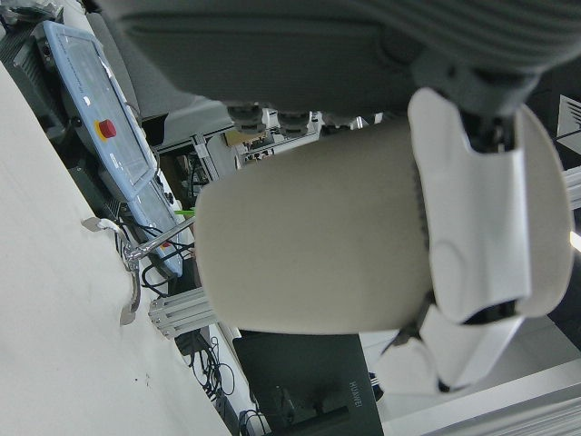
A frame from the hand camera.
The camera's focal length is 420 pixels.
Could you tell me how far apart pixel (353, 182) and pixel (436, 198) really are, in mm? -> ~29 millimeters
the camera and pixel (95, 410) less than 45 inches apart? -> yes
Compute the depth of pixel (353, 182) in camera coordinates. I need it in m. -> Maybe 0.107 meters.
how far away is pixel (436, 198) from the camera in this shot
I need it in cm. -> 8.1 centimeters or so.
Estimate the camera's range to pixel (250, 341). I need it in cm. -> Looks like 108.6 centimeters.
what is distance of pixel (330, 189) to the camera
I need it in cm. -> It's 10.8 centimeters away.
